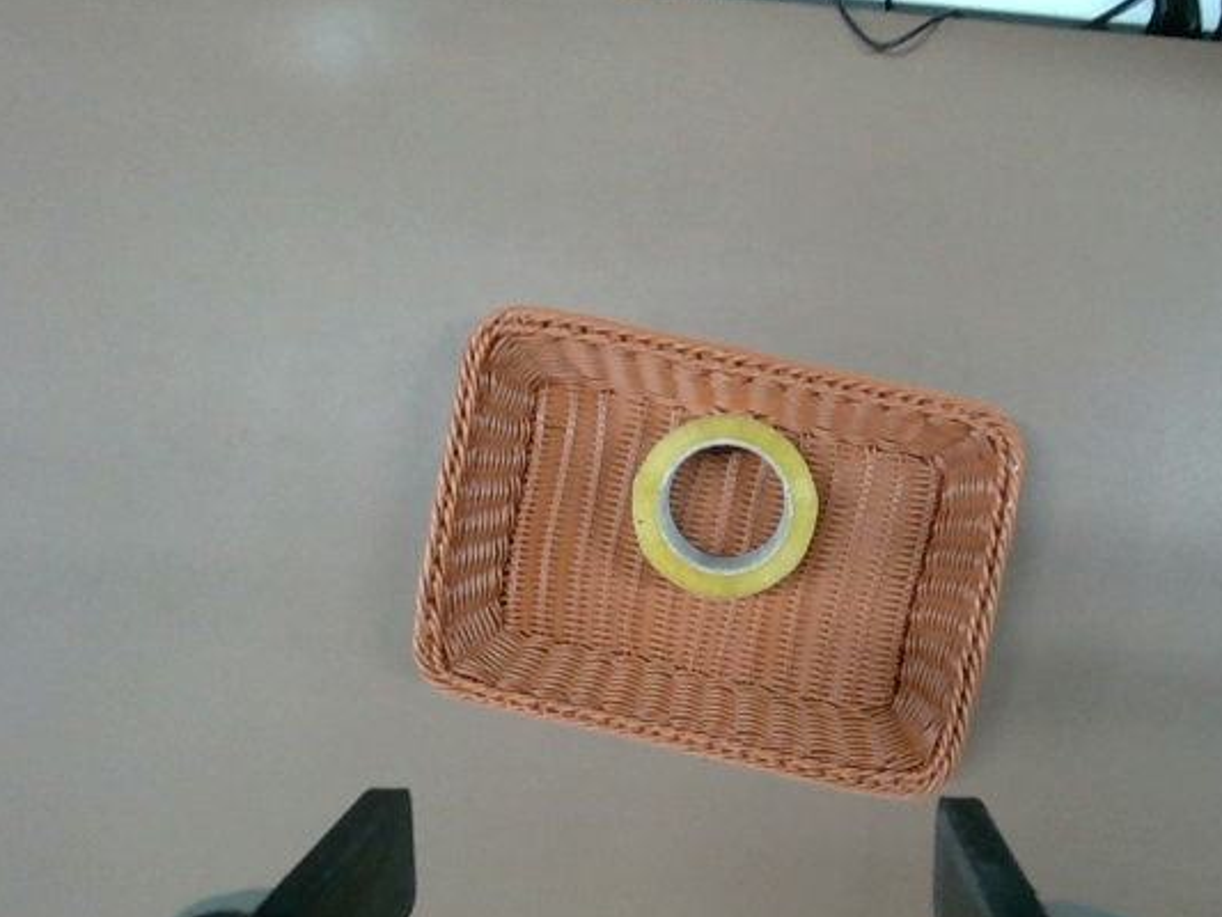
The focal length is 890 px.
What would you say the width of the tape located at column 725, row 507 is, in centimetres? around 11.3 cm
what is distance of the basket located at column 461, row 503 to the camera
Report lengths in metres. around 0.556 m
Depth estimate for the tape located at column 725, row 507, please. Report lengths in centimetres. around 59.7 cm
